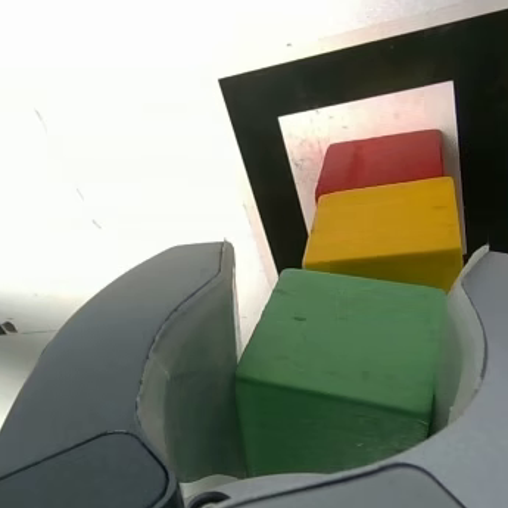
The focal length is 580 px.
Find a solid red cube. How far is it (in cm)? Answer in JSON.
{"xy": [401, 156], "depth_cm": 19.1}
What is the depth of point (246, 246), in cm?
25.3
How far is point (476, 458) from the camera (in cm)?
6.2
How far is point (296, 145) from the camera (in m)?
0.218
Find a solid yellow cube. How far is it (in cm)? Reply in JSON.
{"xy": [390, 233], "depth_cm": 15.2}
